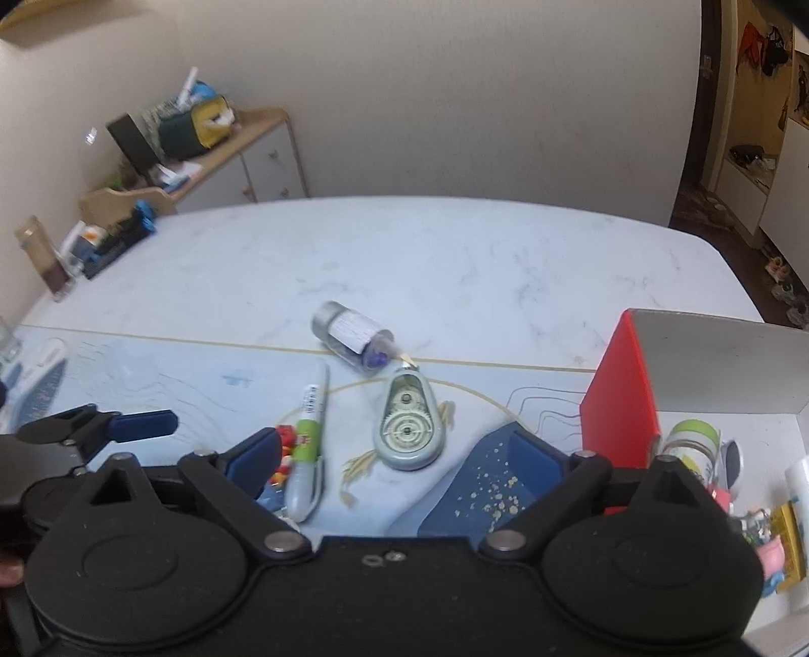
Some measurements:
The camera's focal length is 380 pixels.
What sign is the wooden sideboard at (228, 147)'s horizontal offset from centre if rightward counts as positive, negative or positive?
A: positive
B: negative
-> B: negative
With the least rotation, the arm should get the wooden sideboard at (228, 147) off the edge of the image. Should the camera yaw right or left?
A: left
B: right
-> B: right
